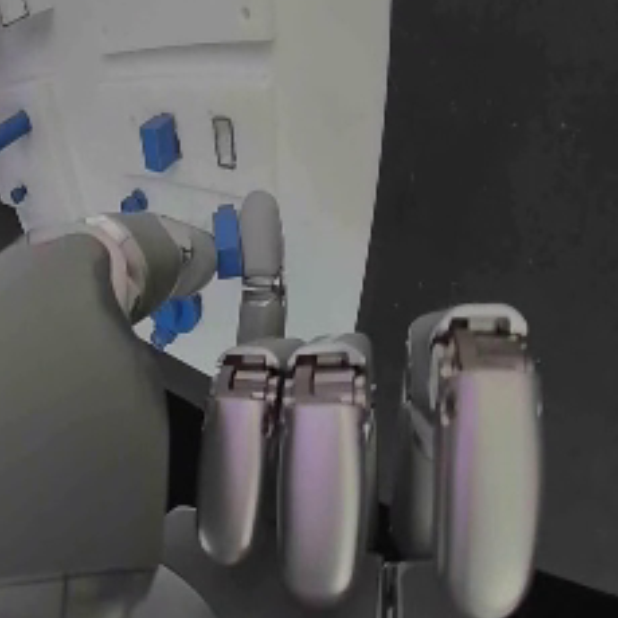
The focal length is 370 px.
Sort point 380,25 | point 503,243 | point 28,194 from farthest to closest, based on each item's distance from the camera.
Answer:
point 28,194 > point 503,243 > point 380,25

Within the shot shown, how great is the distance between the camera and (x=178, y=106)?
0.165 m

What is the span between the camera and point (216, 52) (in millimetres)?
152

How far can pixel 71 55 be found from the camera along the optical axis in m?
0.175

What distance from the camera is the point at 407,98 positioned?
0.143 meters

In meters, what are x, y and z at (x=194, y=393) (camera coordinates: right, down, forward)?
(-0.114, 0.069, 0.353)

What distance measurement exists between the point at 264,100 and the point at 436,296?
114 millimetres

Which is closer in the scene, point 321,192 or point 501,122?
point 501,122

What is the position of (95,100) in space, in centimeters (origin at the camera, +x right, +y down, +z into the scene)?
(-13.0, -11.0, 19.0)

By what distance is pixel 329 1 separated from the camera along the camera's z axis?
127 millimetres

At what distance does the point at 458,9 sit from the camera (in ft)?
0.389

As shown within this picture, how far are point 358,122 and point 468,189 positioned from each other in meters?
0.053

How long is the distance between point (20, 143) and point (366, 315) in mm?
289

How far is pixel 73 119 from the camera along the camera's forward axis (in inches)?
8.03

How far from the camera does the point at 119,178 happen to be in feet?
0.722

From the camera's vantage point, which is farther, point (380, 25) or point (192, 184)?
point (192, 184)

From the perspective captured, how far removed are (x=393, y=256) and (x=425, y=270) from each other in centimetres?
1.7

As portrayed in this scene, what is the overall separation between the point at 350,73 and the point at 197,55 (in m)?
0.074

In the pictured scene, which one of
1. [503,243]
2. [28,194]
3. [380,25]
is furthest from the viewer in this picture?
[28,194]

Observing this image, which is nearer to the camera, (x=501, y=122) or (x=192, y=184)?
(x=501, y=122)

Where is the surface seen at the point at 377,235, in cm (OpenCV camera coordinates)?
(3.4, -2.9, 18.2)

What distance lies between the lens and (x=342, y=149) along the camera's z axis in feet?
0.529

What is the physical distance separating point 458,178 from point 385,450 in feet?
0.567
